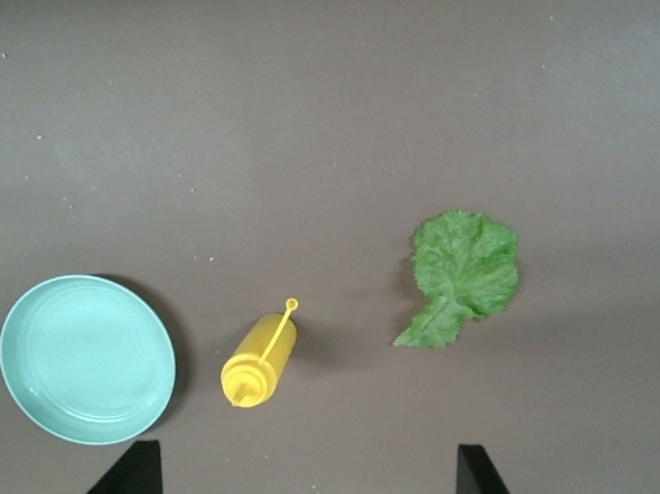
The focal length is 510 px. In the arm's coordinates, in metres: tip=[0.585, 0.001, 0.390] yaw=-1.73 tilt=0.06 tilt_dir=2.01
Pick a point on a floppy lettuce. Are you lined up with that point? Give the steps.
Floppy lettuce: pixel (464, 258)
Where the gripper would land: (350, 274)
Gap right in the image ≈ 0.121 m
Gap up in the image ≈ 0.017 m
Image right, in the arm's axes = (cos(yaw), sin(yaw)) = (cos(-1.73), sin(-1.73)) = (-0.159, -0.987)
Image up, in the arm's axes = (-sin(yaw), cos(yaw)) = (0.987, -0.159)
Move = gap right × image right + gap up × image up = 0.121 × (-0.159, -0.987) + 0.017 × (0.987, -0.159) = (-0.002, -0.122) m
New position = tip + move = (0.585, 0.001) + (-0.002, -0.122) = (0.583, -0.121) m
Distance to move = √((-0.002)² + (-0.122)²) = 0.122 m
Lined up (within 0.02 m)? 0.122 ≥ 0.02, so no
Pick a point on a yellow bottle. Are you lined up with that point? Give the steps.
Yellow bottle: pixel (253, 371)
Where the gripper would land: (350, 274)
Gap right in the image ≈ -0.077 m
Gap up in the image ≈ -0.059 m
Image right, in the arm's axes = (cos(yaw), sin(yaw)) = (cos(-1.73), sin(-1.73)) = (-0.159, -0.987)
Image up, in the arm's axes = (-sin(yaw), cos(yaw)) = (0.987, -0.159)
Move = gap right × image right + gap up × image up = -0.077 × (-0.159, -0.987) + (-0.059) × (0.987, -0.159) = (-0.046, 0.085) m
New position = tip + move = (0.585, 0.001) + (-0.046, 0.085) = (0.539, 0.086) m
Distance to move = √((-0.046)² + 0.085²) = 0.097 m
Lined up (within 0.02 m)? 0.097 ≥ 0.02, so no
